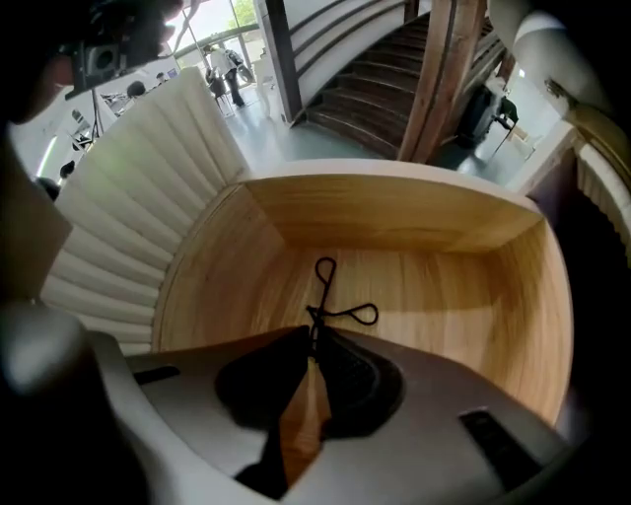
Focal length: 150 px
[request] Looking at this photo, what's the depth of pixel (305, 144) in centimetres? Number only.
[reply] 104.7
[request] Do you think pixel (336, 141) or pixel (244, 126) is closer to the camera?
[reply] pixel (336, 141)
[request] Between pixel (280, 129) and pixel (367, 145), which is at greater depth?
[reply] pixel (280, 129)
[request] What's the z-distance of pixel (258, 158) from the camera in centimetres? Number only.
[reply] 107.7
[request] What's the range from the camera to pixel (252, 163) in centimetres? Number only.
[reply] 107.0
